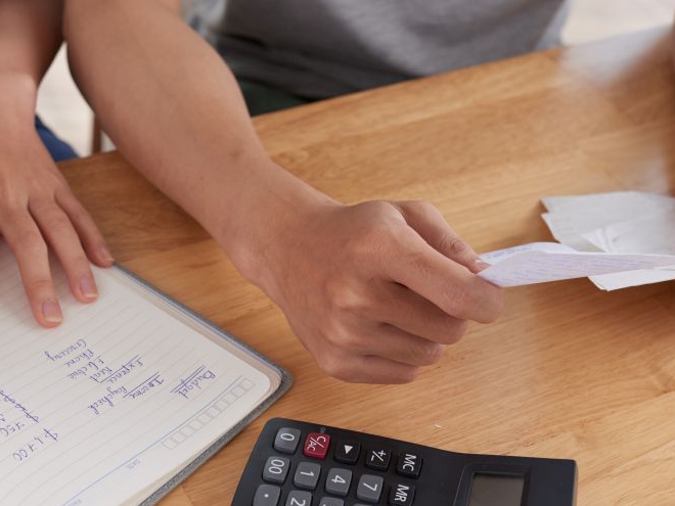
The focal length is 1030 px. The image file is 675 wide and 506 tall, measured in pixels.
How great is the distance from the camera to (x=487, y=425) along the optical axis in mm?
615

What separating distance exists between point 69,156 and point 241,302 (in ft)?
1.29

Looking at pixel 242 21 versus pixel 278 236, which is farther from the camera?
pixel 242 21

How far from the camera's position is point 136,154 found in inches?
30.7

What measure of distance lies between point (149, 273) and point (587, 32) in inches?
75.7

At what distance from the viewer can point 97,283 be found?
0.69m

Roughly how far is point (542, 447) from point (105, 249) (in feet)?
1.05

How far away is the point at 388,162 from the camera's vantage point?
82 cm

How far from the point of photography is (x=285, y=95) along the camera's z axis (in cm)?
114

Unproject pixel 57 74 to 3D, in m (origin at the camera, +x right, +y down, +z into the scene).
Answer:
(-0.61, -0.39, 2.21)

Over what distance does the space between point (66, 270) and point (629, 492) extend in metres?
0.38

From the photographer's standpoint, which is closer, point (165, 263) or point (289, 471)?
point (289, 471)

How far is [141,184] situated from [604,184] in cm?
36

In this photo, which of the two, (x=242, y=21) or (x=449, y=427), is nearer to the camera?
(x=449, y=427)

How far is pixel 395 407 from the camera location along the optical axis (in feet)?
2.04

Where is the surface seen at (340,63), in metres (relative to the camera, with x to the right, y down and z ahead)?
(0.00, -0.21, 1.13)

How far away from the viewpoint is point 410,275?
582 millimetres

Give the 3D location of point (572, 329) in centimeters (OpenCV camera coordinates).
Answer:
(16, 5, 69)

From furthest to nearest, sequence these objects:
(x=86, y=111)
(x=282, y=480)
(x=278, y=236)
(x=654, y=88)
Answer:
(x=86, y=111) → (x=654, y=88) → (x=278, y=236) → (x=282, y=480)

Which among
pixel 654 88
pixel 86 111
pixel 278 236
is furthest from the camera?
pixel 86 111

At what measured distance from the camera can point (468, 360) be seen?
659mm

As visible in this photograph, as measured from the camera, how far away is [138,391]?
61cm

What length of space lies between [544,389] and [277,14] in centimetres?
61
